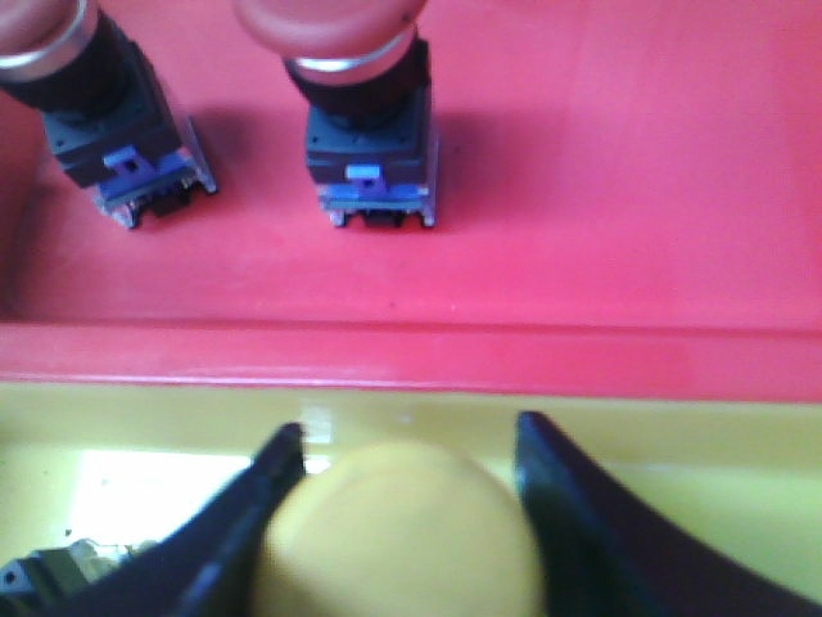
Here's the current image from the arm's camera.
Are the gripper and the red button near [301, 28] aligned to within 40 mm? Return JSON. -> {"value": false}
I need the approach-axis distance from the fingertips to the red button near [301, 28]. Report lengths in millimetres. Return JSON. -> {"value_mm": 25}
